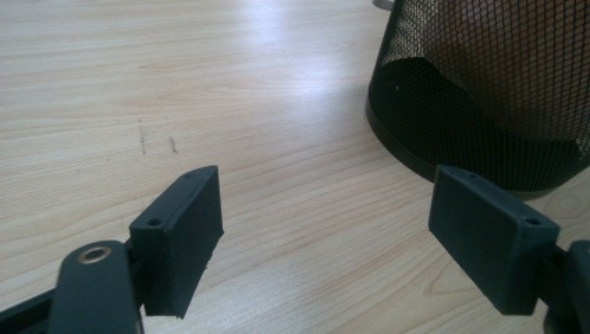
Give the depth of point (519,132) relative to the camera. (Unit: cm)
Close to 19.0 cm.
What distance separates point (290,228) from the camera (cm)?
It's roughly 19.9 cm from the lens.
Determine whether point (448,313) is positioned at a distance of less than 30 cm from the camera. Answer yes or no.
Yes
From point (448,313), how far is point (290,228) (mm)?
My estimate is 107 mm.
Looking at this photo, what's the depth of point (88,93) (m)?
The camera is 0.262 m from point (88,93).
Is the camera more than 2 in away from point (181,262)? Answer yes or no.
Yes
